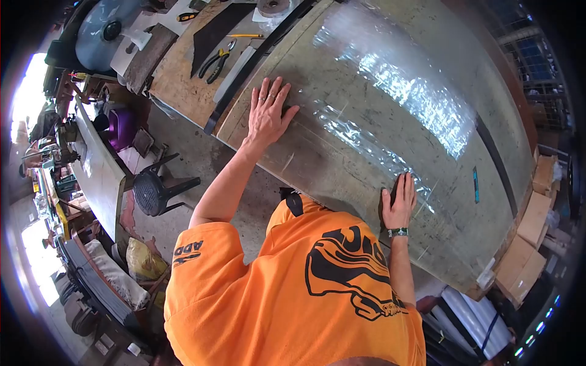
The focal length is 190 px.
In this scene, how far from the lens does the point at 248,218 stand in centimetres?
144.1

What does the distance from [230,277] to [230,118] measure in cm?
40.2

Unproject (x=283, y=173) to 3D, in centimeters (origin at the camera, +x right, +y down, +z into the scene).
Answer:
(-3.3, -1.9, 49.7)

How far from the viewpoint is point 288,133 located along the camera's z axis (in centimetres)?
47.2

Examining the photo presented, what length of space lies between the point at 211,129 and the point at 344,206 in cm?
43.8

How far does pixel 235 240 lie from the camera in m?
0.301

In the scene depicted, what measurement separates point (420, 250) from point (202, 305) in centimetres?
69.9

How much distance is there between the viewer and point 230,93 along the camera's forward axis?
467 mm

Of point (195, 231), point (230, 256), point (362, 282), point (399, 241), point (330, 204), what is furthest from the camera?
point (330, 204)

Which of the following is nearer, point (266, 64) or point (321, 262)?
point (321, 262)

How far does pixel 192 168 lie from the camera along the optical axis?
4.433 feet

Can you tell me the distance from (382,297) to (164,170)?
175.5 cm

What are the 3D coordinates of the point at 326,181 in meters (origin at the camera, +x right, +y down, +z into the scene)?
(0.081, 0.003, 0.500)

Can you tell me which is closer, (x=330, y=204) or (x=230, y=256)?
(x=230, y=256)

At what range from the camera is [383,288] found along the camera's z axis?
8.58 inches

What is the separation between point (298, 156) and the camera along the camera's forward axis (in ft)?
1.598

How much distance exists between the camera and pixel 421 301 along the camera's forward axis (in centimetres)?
156.6

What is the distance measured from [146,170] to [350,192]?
4.004 feet

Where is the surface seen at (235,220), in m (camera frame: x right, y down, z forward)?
(-0.484, 0.317, 1.406)

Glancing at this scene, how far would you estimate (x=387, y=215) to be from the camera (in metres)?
0.457

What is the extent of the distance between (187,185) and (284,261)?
1273mm

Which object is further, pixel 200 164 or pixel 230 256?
pixel 200 164

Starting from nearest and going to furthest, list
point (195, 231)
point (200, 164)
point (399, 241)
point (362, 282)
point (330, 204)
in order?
point (362, 282) < point (195, 231) < point (399, 241) < point (330, 204) < point (200, 164)
